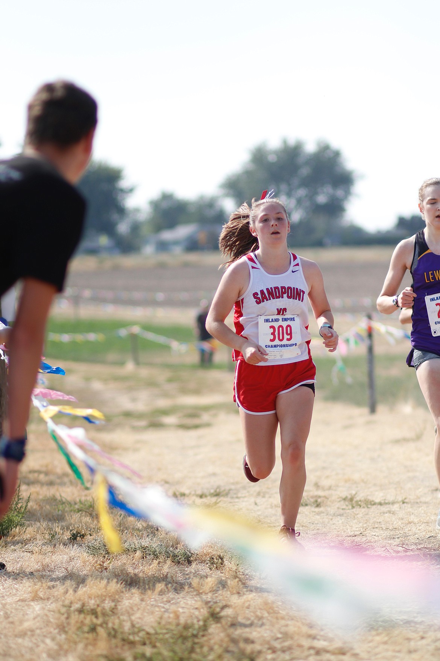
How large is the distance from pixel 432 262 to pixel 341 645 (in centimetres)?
370

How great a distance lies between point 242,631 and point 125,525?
3384mm

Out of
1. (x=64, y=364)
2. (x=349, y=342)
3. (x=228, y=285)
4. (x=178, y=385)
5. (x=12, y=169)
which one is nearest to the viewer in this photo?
(x=12, y=169)

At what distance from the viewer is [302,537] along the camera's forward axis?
7.80m

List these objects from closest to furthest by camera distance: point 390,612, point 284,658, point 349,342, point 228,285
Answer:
point 284,658
point 390,612
point 228,285
point 349,342

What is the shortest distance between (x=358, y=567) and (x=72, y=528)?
2.17 m

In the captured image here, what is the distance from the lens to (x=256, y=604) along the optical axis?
5.55 metres

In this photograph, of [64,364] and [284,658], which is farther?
[64,364]

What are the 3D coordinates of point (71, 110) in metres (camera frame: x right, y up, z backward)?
(-0.46, 0.68, -3.96)

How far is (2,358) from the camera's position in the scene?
8.05 m

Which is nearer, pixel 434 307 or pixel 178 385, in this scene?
pixel 434 307

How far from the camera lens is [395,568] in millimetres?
6586

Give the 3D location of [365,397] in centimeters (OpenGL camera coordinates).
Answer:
(243, -112, -2145)

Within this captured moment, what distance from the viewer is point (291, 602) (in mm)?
5609

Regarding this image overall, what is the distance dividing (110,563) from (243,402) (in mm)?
1385

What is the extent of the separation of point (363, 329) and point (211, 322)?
1114 centimetres

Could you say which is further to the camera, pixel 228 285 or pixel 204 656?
pixel 228 285

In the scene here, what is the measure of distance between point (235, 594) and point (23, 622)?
3.40 ft

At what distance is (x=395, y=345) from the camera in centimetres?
3459

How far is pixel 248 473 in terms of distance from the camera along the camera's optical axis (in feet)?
27.0

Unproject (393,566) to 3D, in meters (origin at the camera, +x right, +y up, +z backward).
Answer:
(0.90, -1.22, -6.64)

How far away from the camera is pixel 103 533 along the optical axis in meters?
7.81

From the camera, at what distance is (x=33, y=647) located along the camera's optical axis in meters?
4.83
